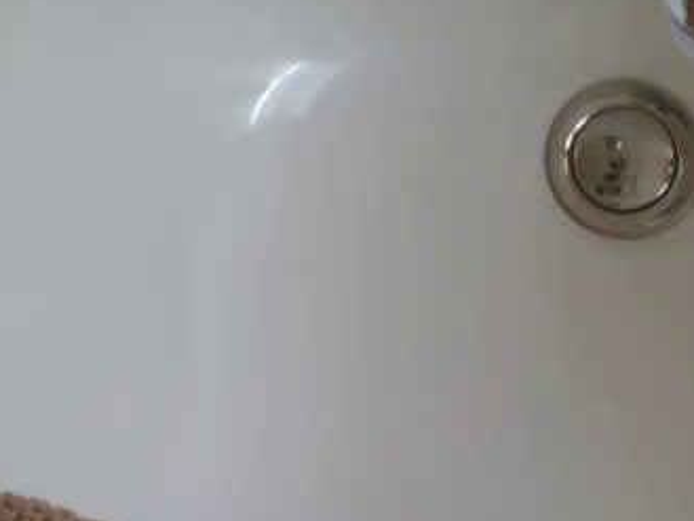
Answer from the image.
Prompt: In the actual world, the surface at (275, 256) is how far from the surface at (593, 325)? Answer in inches. No need to be exact.
Response: 4 inches

Prompt: How much distance separates the camera from the surface at (642, 422)? Answer in inches. No need to be exact.
Response: 15 inches

Prompt: how far away is the surface at (593, 325) from the camera in this shot
Answer in inches. No need to be exact.
Response: 16 inches

Prompt: Work out how far the surface at (275, 256) is from the camera's viewpoint. Answer in inches. No need to be exact.
Response: 16 inches

Prompt: distance camera the surface at (585, 473)
Answer in inches. No need to be exact.
Response: 15 inches

